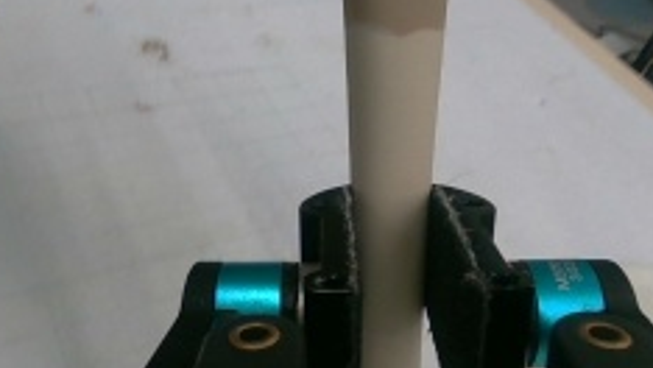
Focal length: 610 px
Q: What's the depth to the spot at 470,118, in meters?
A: 0.394
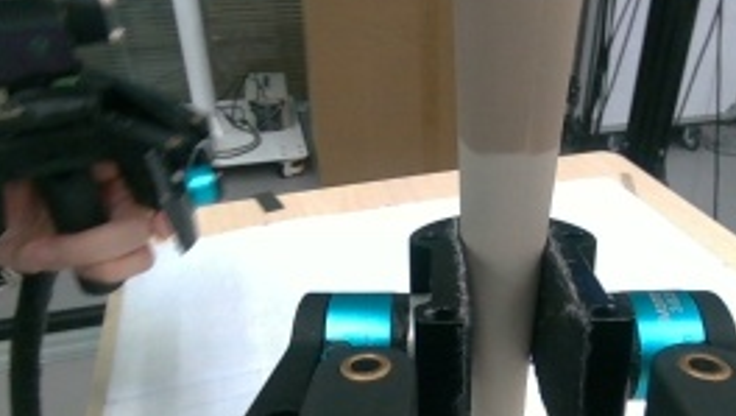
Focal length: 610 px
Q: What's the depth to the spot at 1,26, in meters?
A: 0.263
